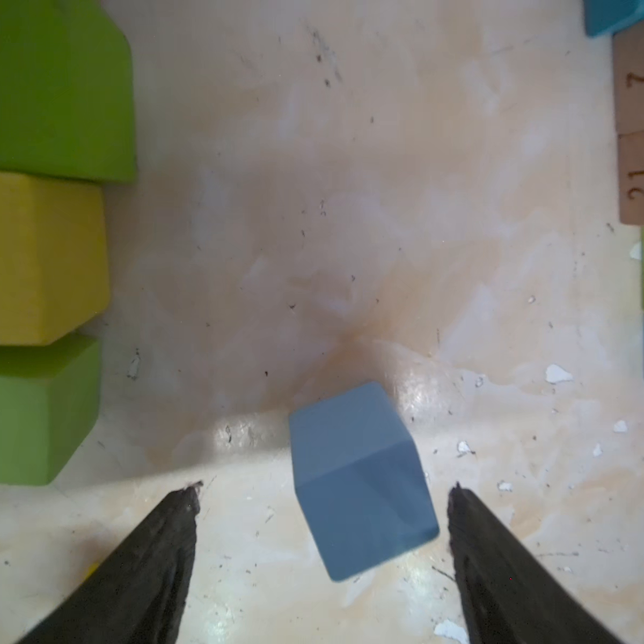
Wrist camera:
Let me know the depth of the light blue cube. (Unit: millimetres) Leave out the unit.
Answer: 84
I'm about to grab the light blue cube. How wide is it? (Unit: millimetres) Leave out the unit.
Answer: 30
